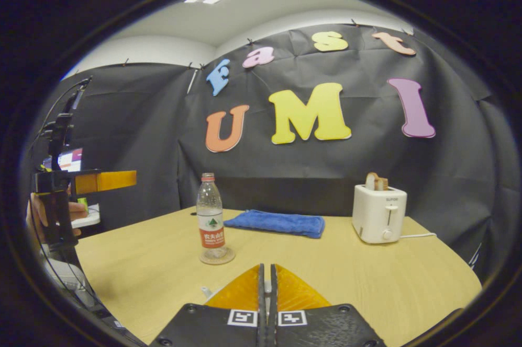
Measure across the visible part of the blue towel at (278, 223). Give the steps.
Real size ≈ 32.7 cm
Edges: (230, 219), (324, 228)
Size in pixels = √((324 - 230)² + (228 - 219)²) = 94 px
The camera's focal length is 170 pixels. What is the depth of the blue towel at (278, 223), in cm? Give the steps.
Depth = focal length × real size / size in pixels = 170 × 32.7 / 94 = 59.1 cm
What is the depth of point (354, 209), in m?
0.526
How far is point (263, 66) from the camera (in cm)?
68.8
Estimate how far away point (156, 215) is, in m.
0.847
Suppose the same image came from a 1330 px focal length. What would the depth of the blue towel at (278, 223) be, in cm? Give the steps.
Depth = focal length × real size / size in pixels = 1330 × 32.7 / 94 = 462.7 cm
